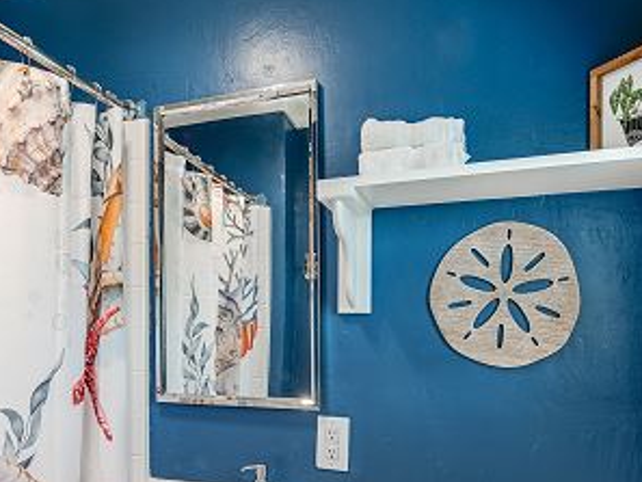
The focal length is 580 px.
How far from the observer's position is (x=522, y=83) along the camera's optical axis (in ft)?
4.54

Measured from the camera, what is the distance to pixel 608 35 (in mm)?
1355

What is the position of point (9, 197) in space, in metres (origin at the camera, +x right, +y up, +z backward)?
(-0.68, 0.09, -1.21)

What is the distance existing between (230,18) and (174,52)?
0.18 metres

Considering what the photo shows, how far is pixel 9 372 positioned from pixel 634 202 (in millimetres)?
1336

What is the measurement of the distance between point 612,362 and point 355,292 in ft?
1.76

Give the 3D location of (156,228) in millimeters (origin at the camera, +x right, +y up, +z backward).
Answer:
(-466, 30, -1603)

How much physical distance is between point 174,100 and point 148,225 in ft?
1.13

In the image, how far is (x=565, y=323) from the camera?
1278 millimetres

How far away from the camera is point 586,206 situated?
131cm

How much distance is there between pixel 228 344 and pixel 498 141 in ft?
2.59

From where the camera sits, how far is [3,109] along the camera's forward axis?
1216mm

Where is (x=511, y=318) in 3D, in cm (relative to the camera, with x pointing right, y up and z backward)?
(39, -18, -130)

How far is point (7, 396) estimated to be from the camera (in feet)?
3.72

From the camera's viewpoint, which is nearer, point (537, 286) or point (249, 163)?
point (537, 286)

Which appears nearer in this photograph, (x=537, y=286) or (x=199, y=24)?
(x=537, y=286)

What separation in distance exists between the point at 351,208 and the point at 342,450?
1.85ft

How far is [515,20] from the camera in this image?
1408 mm

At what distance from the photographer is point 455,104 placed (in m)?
1.42

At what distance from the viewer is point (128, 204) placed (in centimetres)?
163
